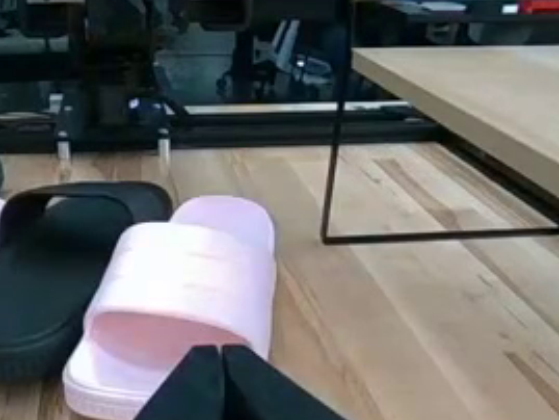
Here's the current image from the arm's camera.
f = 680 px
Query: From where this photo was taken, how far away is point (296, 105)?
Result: 87.9 cm
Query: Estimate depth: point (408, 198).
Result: 64.2 cm
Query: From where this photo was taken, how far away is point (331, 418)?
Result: 7.8 cm
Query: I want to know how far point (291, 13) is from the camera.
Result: 108.4 cm
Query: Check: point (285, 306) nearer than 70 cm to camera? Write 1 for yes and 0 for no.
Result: 1
